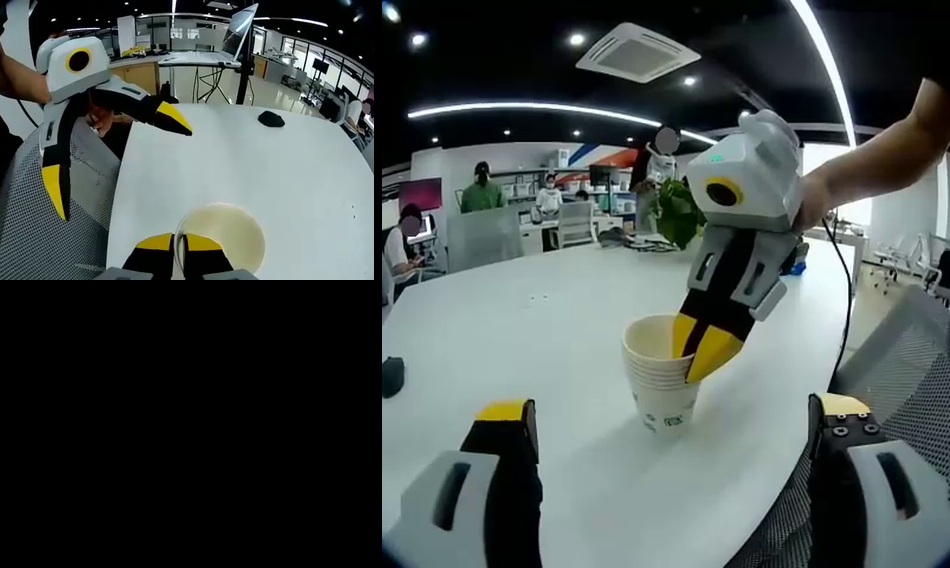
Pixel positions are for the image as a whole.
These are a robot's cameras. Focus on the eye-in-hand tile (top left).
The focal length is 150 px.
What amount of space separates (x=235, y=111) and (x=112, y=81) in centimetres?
41.3

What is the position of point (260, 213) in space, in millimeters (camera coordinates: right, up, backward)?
(129, -122, -216)

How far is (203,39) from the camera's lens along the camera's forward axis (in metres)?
4.794

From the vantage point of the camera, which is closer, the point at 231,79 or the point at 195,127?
the point at 195,127

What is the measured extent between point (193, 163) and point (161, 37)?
247.98 inches

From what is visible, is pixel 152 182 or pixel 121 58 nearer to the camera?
pixel 152 182

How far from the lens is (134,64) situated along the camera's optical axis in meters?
1.554

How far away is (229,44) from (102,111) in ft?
1.812

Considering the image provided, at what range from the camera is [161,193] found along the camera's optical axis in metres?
0.244

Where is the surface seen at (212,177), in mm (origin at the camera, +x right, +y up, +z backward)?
(49, -70, -276)

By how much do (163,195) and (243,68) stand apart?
588mm

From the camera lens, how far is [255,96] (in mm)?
2873

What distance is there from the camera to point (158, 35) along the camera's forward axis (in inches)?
191.91

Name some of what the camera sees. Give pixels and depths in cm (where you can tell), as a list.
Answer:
- black mouse (271, 118): 44.1 cm
- grey mesh chair (34, 242)
- top cup (230, 238): 10.9 cm

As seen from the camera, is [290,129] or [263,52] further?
[263,52]

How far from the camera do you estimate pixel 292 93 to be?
12.329 ft

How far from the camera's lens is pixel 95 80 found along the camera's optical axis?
5.77 inches

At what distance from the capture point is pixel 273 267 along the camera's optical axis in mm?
139
